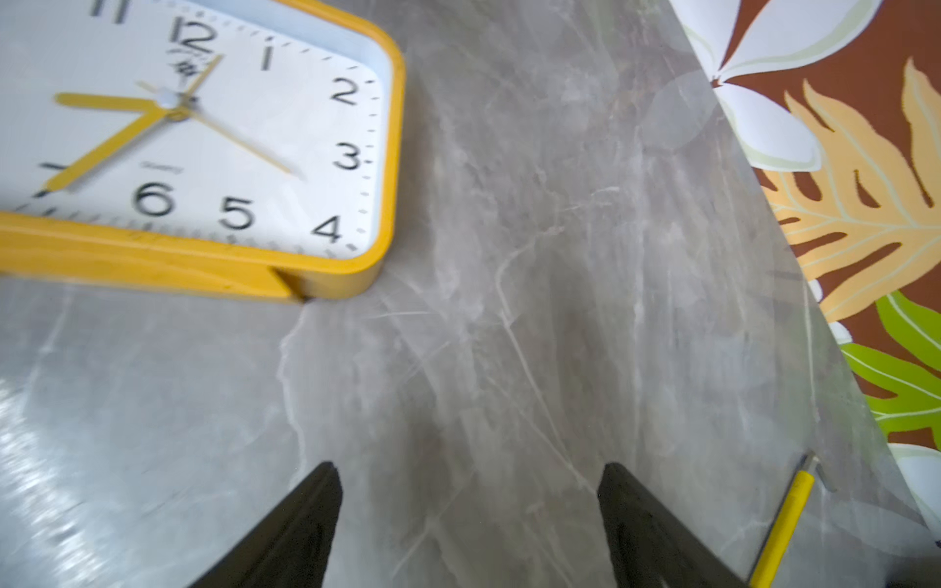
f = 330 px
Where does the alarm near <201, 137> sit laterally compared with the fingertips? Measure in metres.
0.092 m to the left

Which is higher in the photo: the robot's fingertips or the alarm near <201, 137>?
the alarm near <201, 137>

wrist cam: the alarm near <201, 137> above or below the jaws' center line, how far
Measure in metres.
0.082 m up

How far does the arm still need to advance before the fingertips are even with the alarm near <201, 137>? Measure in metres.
0.059 m

